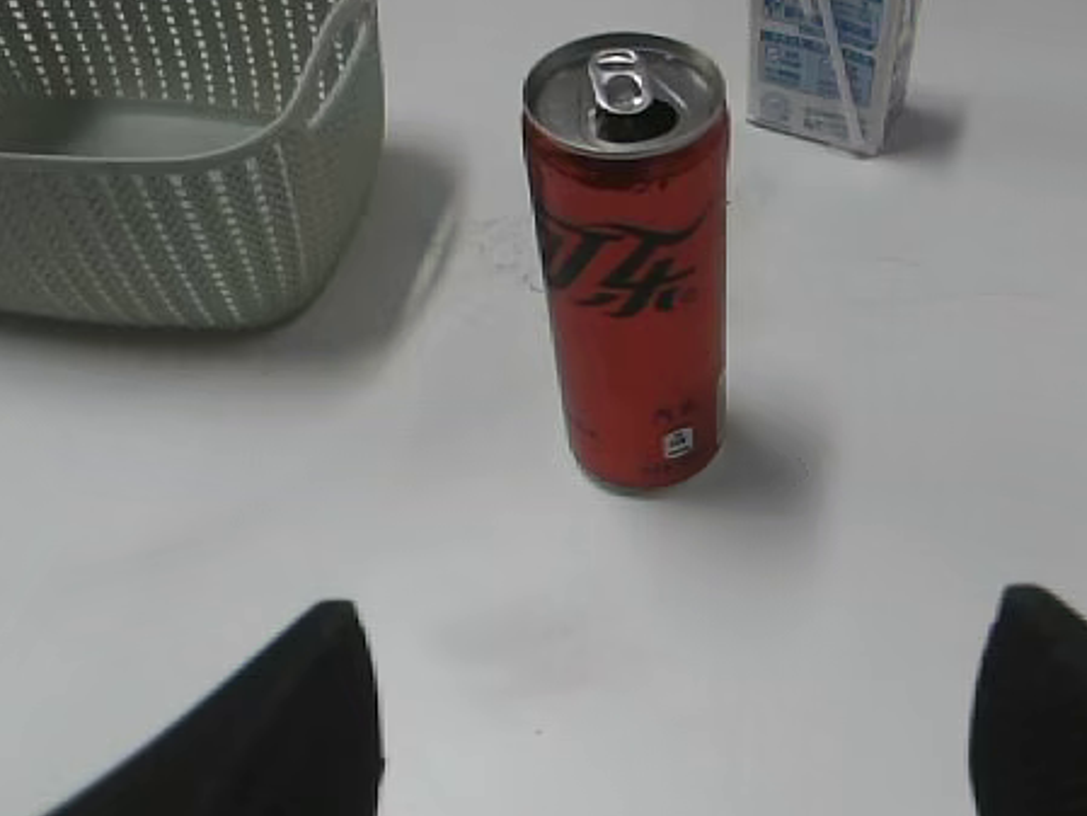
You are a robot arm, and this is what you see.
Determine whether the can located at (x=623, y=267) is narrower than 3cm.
no
